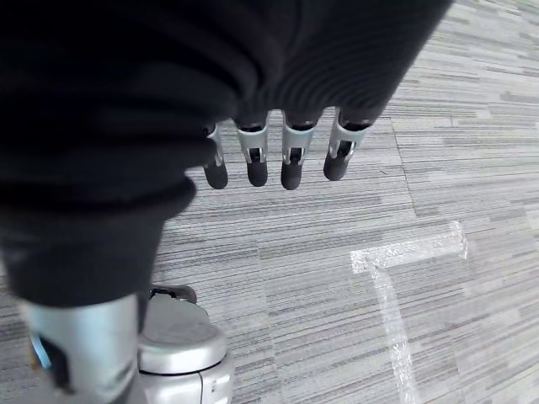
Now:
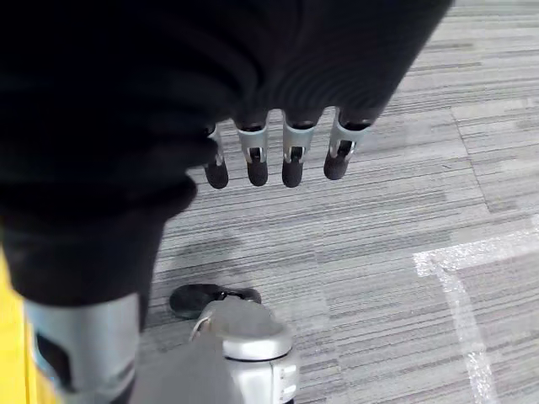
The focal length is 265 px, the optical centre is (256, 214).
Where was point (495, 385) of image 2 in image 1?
[414, 373]
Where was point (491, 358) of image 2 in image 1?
[412, 349]
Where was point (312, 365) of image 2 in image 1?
[247, 365]
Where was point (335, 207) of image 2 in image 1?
[281, 203]
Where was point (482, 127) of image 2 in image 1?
[415, 139]
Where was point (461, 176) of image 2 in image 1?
[394, 182]
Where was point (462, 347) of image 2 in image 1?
[388, 339]
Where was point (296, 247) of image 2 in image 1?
[240, 241]
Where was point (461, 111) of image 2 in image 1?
[398, 123]
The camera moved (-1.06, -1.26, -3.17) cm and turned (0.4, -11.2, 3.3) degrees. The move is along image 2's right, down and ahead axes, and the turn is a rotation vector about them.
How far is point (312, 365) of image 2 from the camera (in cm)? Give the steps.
In image 1: (247, 365)
Lens distortion: small
Without the rotation = (247, 365) rotated by (-0.4, 11.2, -3.3) degrees = (308, 369)
Shift in x = 308 - 312 = -4 px, too small to triangulate
Depth: about 57.3 cm
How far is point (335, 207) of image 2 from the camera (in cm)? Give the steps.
In image 1: (281, 203)
Lens distortion: small
Without the rotation = (281, 203) rotated by (-0.4, 11.2, -3.3) degrees = (334, 201)
Shift in y = 201 - 207 = -6 px, too small to triangulate
Depth: about 65.7 cm
